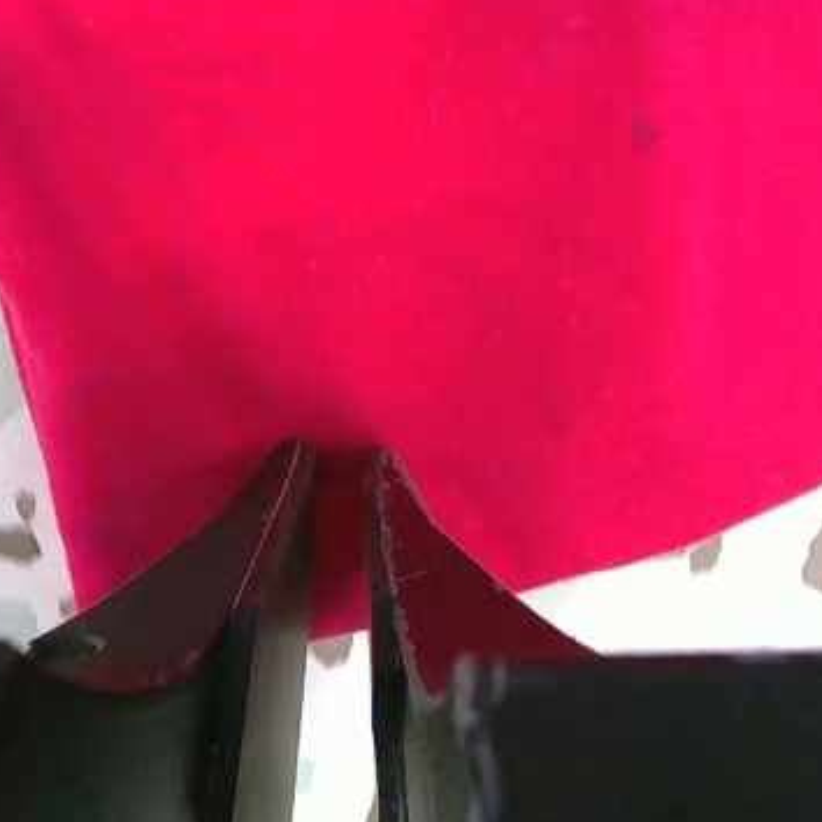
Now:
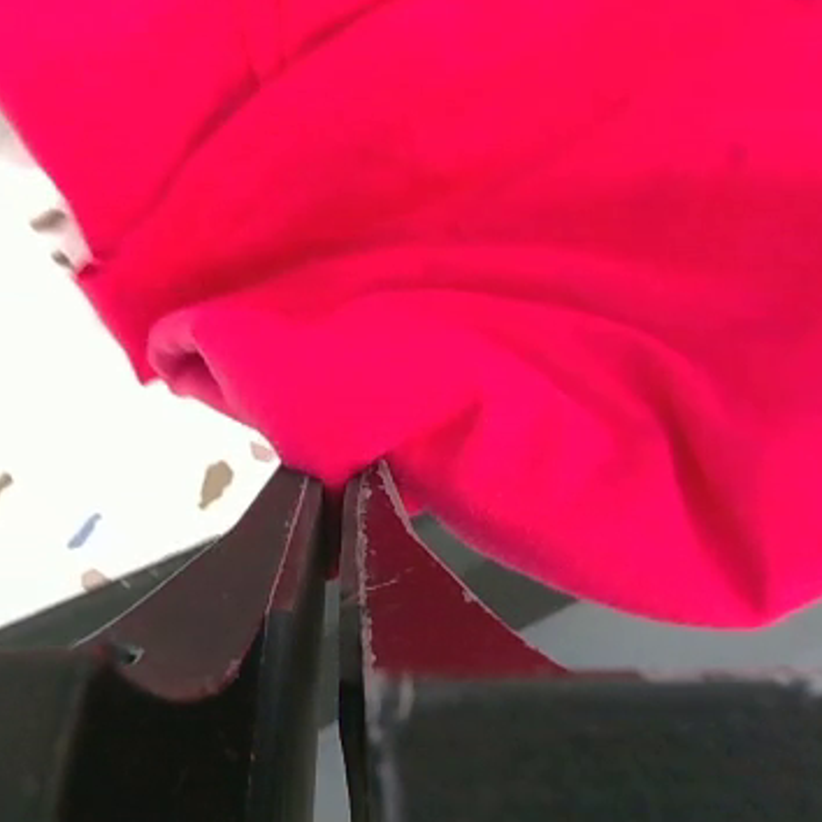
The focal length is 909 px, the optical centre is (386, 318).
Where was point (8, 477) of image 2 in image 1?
out of view
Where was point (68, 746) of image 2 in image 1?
on the gripper
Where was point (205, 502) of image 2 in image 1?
out of view
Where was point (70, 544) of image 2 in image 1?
out of view
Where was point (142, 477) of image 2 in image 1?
out of view
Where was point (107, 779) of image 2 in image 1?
on the gripper
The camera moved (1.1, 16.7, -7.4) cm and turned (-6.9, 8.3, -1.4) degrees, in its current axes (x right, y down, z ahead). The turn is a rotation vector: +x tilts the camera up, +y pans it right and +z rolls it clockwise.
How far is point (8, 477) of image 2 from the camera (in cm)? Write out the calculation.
Match in image 1: out of view, so can't triangulate
Depth ≈ 28.4 cm
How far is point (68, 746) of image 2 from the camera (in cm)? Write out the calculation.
Match in image 1: it moves with the camera, so can't triangulate
Depth ≈ 3.2 cm
